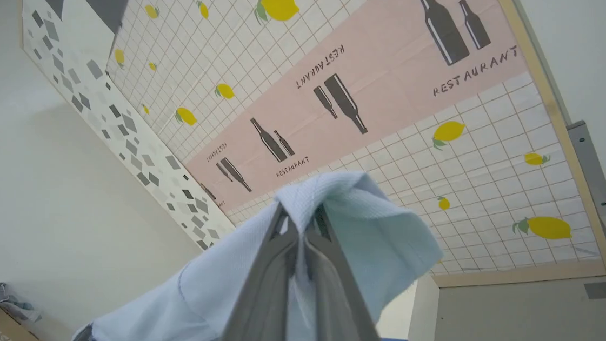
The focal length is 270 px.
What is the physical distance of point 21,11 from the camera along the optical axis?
121.0 centimetres

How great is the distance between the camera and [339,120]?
803 millimetres

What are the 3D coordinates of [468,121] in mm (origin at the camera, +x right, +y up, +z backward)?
(402, 119, -658)

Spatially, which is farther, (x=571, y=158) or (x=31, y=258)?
(x=31, y=258)

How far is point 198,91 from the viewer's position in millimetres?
983

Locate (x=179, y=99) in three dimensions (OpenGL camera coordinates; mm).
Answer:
(-495, 285, -1050)

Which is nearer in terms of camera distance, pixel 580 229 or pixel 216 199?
pixel 580 229

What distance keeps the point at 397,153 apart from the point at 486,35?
13.38 inches

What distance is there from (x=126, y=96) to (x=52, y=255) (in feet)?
3.324

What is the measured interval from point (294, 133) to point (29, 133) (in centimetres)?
155.7

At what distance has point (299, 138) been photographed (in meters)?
0.897

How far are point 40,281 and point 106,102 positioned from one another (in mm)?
1047

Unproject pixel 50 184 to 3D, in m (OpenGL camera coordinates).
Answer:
(-1.416, -0.078, -1.392)

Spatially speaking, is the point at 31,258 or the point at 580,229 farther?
the point at 31,258

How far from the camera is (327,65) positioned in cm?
73.2

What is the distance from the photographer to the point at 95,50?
111.3 cm

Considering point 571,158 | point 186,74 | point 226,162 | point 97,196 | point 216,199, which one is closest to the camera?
point 571,158

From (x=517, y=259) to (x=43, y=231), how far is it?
2.138 metres

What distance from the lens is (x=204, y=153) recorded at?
1.161m

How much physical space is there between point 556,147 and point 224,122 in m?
0.972

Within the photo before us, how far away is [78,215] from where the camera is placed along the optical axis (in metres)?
1.451

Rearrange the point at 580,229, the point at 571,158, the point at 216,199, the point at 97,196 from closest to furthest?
the point at 571,158 → the point at 580,229 → the point at 216,199 → the point at 97,196

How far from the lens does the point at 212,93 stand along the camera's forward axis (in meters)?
0.957
